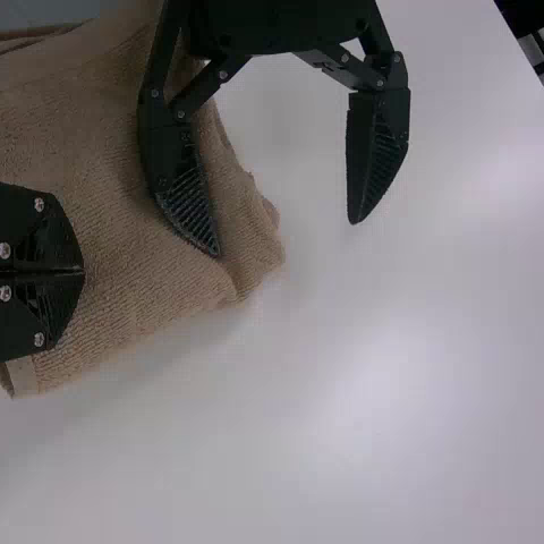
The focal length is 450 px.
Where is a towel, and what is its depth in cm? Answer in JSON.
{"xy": [28, 108], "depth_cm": 22.9}
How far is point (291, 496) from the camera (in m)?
0.30
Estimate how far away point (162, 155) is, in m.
0.23
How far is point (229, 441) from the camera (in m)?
0.29
